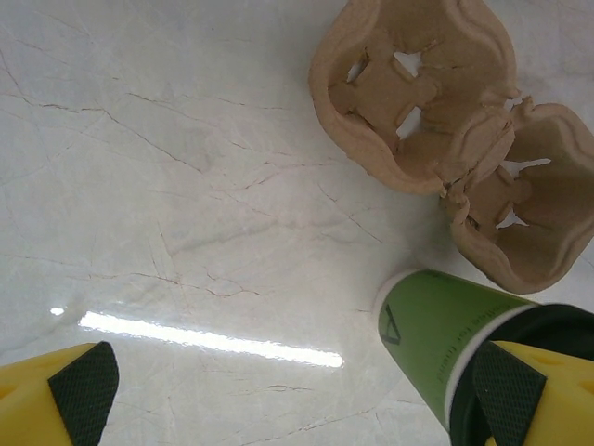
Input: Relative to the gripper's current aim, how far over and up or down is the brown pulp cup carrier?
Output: 10.2 cm to the right, 5.3 cm up
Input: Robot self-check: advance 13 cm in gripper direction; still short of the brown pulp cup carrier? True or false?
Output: true
